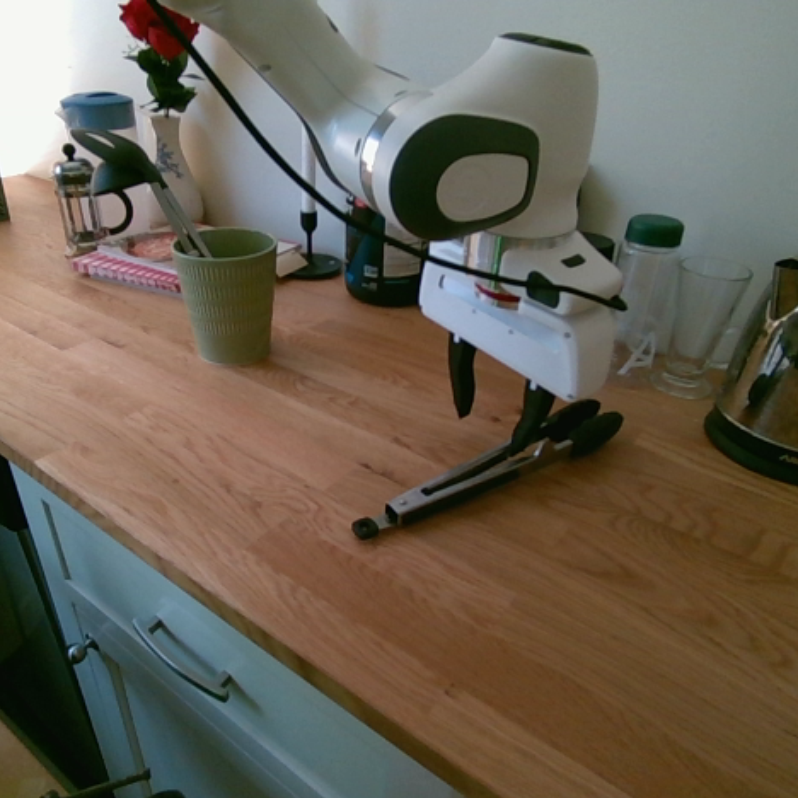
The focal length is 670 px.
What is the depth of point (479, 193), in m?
0.448
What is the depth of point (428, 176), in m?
0.431
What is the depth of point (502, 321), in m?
0.572
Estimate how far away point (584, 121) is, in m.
0.465
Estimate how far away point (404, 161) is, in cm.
43.2
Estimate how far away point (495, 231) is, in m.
0.516
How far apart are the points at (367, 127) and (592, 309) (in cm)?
21.6
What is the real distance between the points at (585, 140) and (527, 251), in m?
0.085
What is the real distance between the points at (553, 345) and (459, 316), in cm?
10.9
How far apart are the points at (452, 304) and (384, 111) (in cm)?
20.6
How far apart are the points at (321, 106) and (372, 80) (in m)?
0.043
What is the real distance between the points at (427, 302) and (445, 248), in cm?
6.0
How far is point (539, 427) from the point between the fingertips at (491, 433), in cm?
6.6
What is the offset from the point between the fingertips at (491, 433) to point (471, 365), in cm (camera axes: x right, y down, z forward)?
-2.1, -6.8, -0.5
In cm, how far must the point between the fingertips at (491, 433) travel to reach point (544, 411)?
8.2
